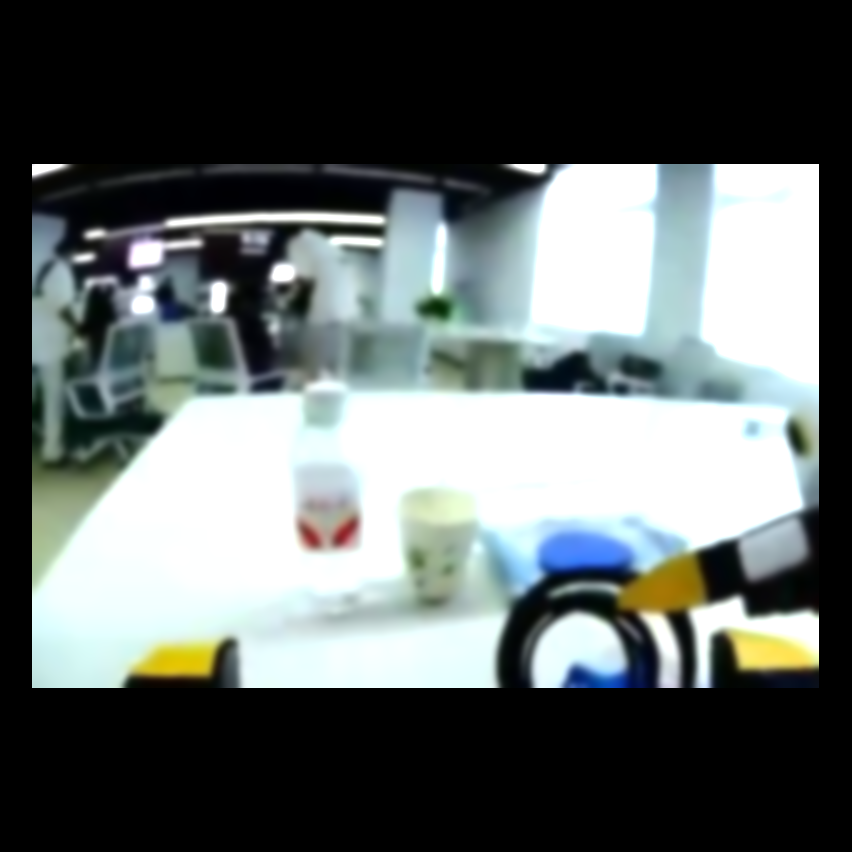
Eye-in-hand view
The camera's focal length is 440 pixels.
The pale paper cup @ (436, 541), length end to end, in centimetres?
9.9
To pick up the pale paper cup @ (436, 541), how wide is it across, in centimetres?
5.5
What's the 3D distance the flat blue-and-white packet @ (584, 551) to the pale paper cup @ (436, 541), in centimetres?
17.7
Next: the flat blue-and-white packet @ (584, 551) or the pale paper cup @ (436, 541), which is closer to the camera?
pale paper cup
